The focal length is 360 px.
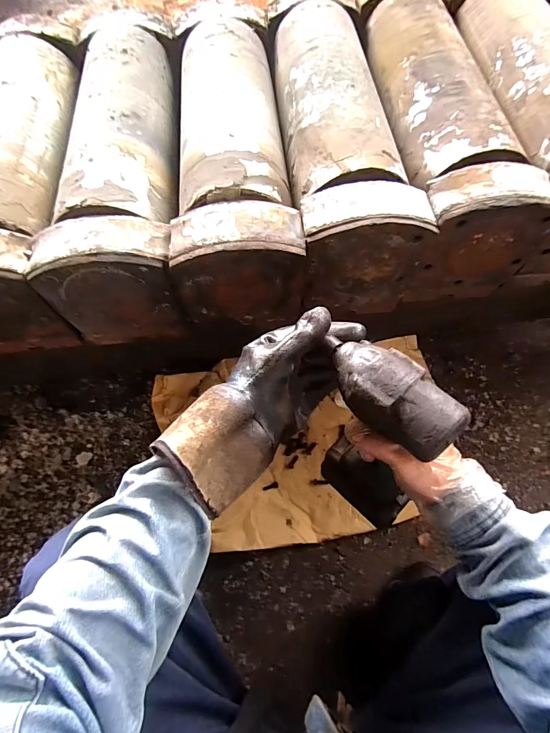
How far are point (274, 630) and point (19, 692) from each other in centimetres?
58.7

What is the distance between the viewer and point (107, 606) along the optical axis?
0.239 m

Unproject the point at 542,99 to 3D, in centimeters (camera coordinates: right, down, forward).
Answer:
(37.5, -37.3, 51.2)

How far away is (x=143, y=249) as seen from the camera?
42.9 centimetres

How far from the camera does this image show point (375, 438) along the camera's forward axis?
33.7 cm

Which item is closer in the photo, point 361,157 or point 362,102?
point 361,157

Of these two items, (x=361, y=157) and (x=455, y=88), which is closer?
(x=361, y=157)

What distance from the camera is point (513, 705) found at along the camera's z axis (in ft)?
0.943

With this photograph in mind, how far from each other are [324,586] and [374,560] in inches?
4.43

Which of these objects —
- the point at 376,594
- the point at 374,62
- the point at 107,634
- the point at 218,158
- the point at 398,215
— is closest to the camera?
the point at 107,634

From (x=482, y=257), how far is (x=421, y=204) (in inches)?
4.71

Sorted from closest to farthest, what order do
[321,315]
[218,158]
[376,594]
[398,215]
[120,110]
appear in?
[321,315]
[398,215]
[218,158]
[120,110]
[376,594]

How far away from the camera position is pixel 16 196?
19.16 inches

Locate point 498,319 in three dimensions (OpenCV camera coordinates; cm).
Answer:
(55.3, -11.4, 88.8)

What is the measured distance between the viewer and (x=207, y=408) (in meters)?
0.307

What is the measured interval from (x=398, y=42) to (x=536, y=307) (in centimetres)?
64.6

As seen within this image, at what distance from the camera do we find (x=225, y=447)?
0.313 meters

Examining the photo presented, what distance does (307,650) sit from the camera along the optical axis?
0.655m

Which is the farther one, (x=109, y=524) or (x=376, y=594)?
(x=376, y=594)

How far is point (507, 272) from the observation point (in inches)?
20.90

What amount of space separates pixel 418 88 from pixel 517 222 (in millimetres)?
256

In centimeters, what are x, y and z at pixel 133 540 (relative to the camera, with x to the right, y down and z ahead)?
(-10.3, 12.8, 25.9)

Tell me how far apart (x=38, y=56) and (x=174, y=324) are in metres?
0.526
